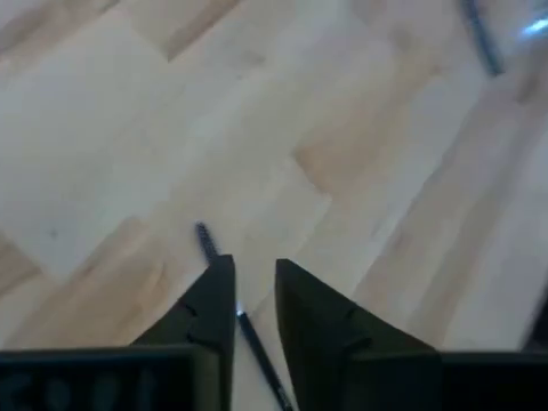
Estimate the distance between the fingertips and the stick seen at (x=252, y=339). That's about 10.4 cm.
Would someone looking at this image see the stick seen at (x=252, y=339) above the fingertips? No.
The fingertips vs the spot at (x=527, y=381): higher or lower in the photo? The fingertips are higher in the photo.
